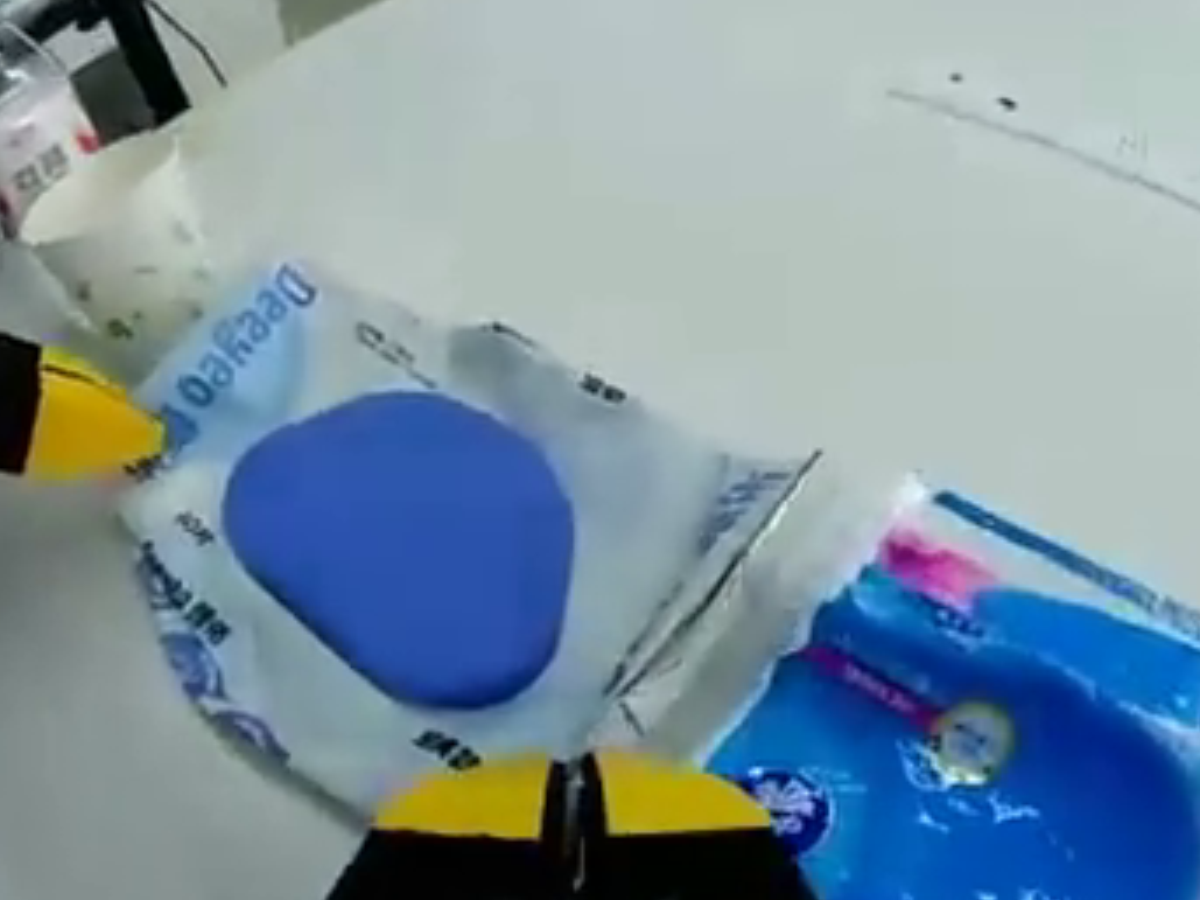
If this photo were rotated 90 degrees clockwise, would the paper cup be below or above the blue tissue pack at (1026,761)?
Above.
Sorting by position in the frame with the lowest in the image listed first, which of the blue sponge or the paper cup comes first?
The blue sponge.
If I add a logo on one half, which half keeps it off the paper cup, right or left?
Right.
Which of the blue sponge or the blue tissue pack could the wrist camera touch with a shorter straight move?
The blue tissue pack.
Which edge of the image, left or right, should be trimmed inward to remove the blue sponge while keeping the blue tissue pack?
Left.
Turn the image upside down: which of the blue sponge or the paper cup would now appear higher?
The blue sponge.
